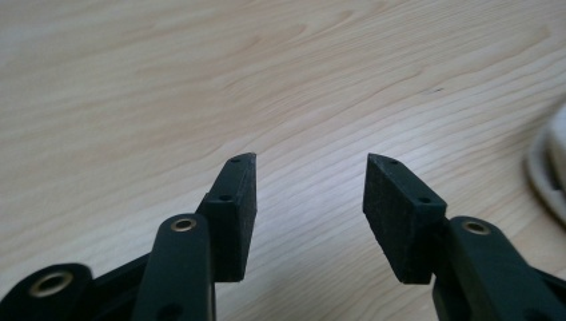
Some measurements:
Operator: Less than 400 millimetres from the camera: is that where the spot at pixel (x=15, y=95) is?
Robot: yes
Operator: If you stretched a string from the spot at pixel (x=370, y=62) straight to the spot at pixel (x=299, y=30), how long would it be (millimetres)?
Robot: 68 millimetres
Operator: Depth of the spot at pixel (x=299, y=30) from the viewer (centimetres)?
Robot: 24.7 centimetres
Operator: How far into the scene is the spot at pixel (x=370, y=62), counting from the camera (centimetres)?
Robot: 22.3 centimetres
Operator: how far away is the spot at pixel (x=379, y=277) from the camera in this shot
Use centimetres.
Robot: 13.4 centimetres
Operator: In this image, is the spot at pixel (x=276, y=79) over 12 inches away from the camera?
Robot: no
